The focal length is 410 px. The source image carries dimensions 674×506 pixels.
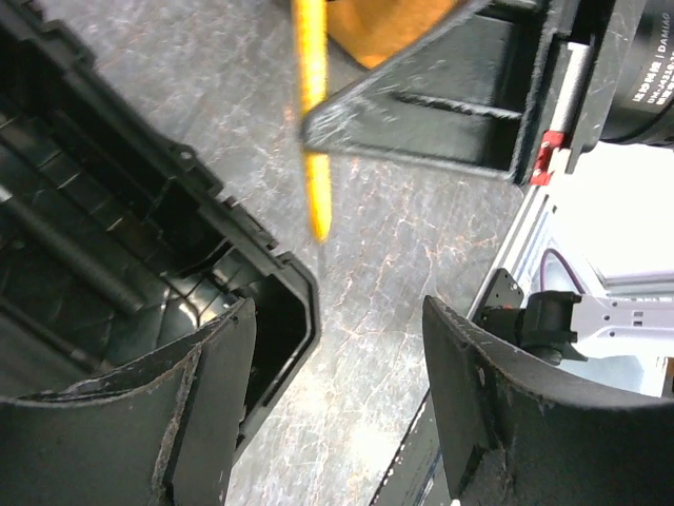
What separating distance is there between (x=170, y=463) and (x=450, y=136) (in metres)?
0.141

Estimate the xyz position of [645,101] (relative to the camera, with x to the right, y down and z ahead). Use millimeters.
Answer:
(114, -58, 155)

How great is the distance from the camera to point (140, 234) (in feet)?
1.218

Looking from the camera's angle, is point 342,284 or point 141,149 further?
point 342,284

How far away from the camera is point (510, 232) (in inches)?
26.96

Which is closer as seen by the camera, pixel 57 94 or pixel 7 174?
pixel 57 94

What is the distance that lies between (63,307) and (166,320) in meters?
0.081

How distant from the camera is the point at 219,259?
1.022 ft

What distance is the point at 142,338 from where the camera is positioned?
0.360 m

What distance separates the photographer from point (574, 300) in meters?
0.479

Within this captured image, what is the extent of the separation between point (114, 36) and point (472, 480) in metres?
0.460

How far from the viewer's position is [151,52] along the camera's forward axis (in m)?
0.402

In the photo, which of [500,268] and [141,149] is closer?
[141,149]

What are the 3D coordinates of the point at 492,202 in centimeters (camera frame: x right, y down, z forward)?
(24.2, -8.3, 66.9)

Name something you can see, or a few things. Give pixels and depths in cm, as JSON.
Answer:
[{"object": "toolbox", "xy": [127, 244], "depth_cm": 36.4}, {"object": "yellow knife", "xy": [313, 158], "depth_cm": 16.1}]

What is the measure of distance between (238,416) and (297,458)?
0.348m

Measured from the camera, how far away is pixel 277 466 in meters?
0.417

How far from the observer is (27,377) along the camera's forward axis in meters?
0.215
